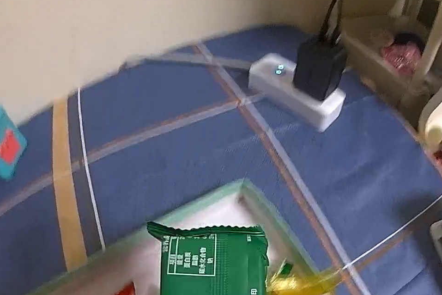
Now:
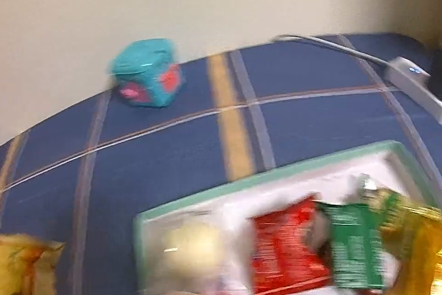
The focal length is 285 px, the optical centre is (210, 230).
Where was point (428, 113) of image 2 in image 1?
[303, 119]
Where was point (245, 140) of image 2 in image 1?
[78, 212]
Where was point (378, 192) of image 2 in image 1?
hidden
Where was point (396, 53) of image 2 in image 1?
[265, 50]
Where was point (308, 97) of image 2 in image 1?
[147, 138]
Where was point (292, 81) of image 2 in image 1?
[131, 120]
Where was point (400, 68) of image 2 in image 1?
[262, 70]
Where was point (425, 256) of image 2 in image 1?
out of view
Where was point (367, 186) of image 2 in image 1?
hidden
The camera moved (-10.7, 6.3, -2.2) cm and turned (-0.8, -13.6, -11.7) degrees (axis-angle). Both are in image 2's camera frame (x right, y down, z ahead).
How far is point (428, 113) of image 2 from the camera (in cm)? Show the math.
Match in image 1: (303, 119)
Lens distortion: too large to triangulate
Depth by eye ≈ 28.5 cm
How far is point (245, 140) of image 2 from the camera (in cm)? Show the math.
Match in image 1: (78, 212)
Lens distortion: too large to triangulate
Depth by eye ≈ 32.6 cm
